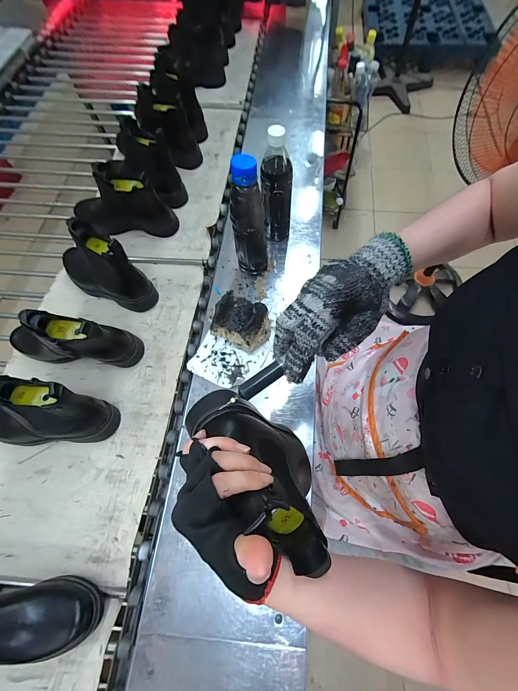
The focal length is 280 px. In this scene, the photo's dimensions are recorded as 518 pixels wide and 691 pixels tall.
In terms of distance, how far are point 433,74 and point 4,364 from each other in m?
2.924

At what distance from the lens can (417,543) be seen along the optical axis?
0.331 m

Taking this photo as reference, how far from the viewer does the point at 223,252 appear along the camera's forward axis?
643 mm

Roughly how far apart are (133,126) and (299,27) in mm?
969

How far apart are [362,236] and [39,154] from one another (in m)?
1.556

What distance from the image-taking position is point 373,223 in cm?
170.3

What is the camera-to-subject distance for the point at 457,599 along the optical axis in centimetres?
21.7

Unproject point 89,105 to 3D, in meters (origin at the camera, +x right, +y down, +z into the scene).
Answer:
(-0.561, -0.800, 1.023)

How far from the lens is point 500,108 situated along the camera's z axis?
0.657 meters

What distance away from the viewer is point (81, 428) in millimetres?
473

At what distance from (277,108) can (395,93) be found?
1757mm

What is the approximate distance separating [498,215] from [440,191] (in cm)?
172.7

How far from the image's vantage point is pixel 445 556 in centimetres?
31.5

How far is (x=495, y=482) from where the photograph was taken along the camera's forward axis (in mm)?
177

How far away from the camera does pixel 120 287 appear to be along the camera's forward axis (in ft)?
1.919

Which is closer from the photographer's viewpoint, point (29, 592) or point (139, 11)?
point (29, 592)

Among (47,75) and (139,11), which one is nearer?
(47,75)

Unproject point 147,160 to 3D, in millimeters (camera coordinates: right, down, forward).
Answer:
(-249, -417, 676)

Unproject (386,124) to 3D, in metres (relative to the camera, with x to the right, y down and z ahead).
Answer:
(0.857, -1.458, 1.837)

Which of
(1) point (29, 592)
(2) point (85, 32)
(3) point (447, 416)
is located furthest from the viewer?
(2) point (85, 32)

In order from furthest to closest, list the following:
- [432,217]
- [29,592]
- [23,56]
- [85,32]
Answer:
[85,32] > [23,56] > [29,592] > [432,217]

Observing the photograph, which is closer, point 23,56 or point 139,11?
point 23,56

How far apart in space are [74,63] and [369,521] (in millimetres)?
1725
